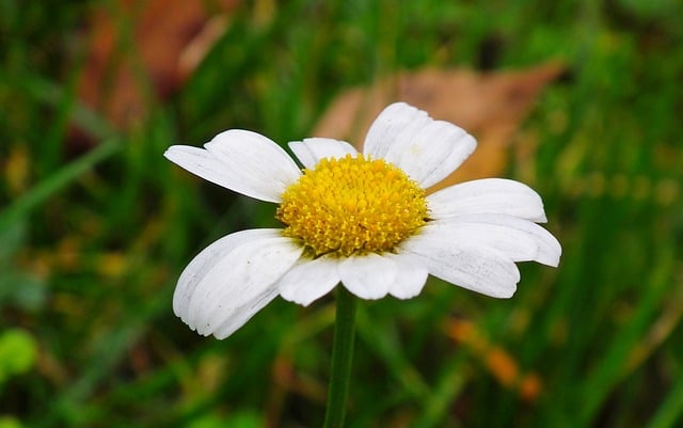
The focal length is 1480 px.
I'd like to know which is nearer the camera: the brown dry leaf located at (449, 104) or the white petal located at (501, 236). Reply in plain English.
The white petal.
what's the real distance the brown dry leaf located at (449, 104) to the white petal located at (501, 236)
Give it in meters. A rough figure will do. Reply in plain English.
roughly 0.15 m
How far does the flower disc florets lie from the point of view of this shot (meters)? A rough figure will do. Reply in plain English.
It's about 0.16 m away.
